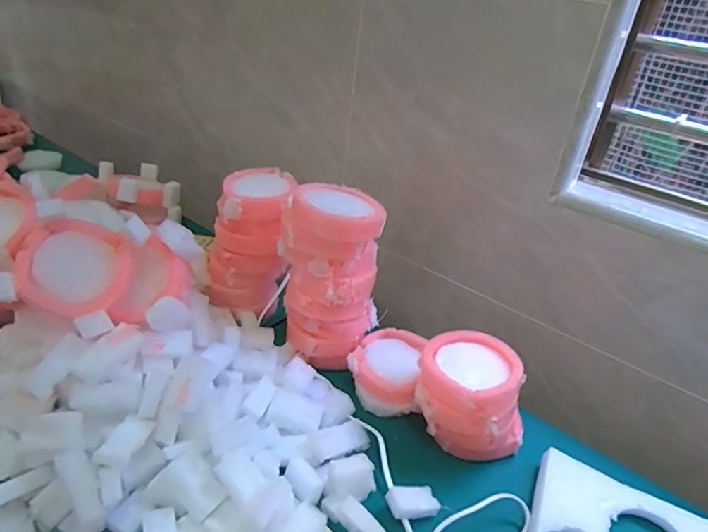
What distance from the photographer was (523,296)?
2.480 ft

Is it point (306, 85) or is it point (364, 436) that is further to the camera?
point (306, 85)

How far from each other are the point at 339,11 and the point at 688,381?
691 mm

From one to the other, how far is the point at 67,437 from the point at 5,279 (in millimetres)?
154

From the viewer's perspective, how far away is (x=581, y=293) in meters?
0.691

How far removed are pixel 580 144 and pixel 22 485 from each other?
68.7 centimetres

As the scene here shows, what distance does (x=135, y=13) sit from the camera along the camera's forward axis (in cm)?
124.3

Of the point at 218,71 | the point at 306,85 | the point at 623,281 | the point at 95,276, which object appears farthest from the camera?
the point at 218,71

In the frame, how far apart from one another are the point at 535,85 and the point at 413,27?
19.4 centimetres

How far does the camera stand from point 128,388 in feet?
1.603

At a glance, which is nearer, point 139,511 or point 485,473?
point 139,511

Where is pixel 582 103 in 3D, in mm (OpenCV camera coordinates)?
(267, -190, 612)

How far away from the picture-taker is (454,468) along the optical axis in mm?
554

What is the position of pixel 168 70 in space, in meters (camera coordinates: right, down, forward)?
(-0.453, -0.474, 1.270)

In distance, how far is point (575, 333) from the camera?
71.5 cm

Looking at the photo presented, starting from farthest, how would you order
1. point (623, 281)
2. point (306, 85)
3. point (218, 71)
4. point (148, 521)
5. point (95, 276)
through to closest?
point (218, 71)
point (306, 85)
point (623, 281)
point (95, 276)
point (148, 521)

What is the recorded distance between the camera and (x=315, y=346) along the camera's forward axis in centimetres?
63.6

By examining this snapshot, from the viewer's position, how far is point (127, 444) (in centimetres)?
45.4

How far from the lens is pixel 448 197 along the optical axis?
0.795 meters

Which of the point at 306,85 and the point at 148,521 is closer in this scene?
the point at 148,521

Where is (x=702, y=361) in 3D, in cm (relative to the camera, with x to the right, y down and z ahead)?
(41.5, 11.4, 62.4)

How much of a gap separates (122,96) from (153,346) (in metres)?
1.178

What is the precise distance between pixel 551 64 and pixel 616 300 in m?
0.301
